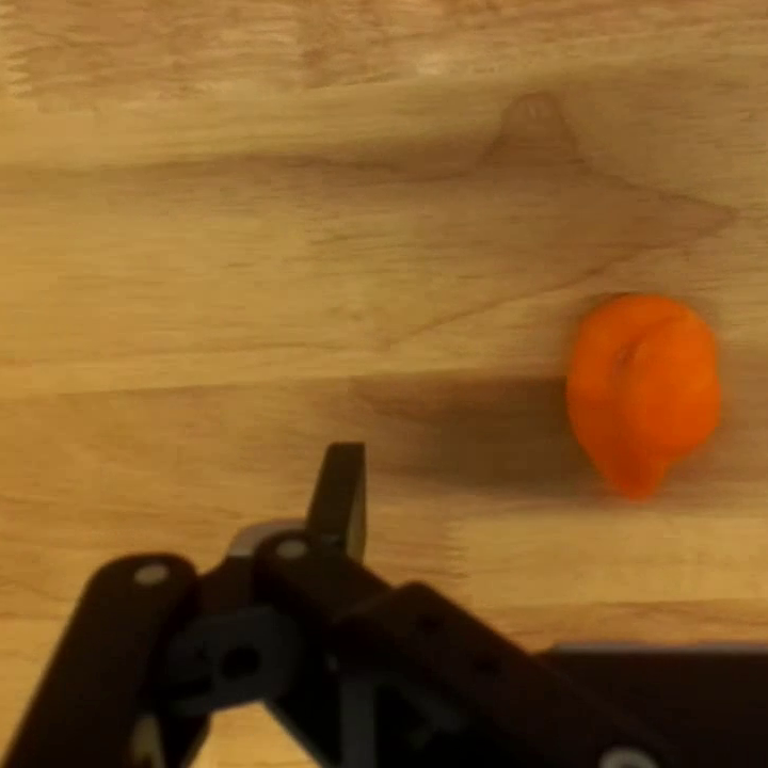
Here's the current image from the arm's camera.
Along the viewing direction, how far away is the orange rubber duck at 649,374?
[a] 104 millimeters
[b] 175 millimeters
b
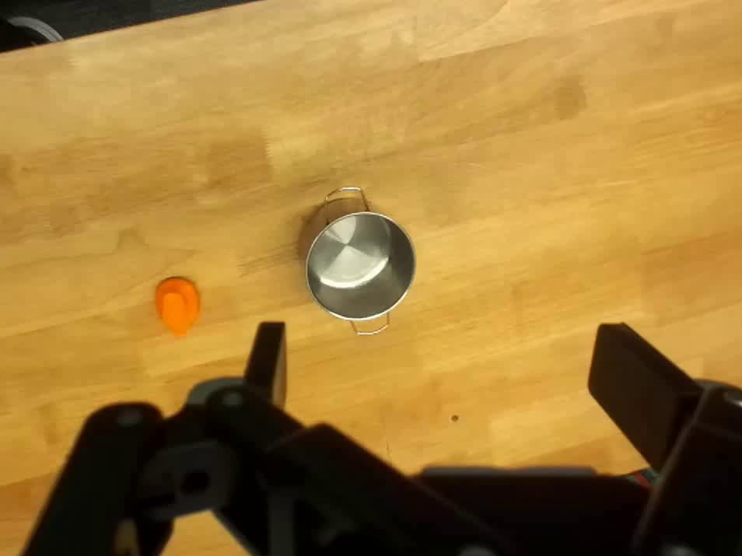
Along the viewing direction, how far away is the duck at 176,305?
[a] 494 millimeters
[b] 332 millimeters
a
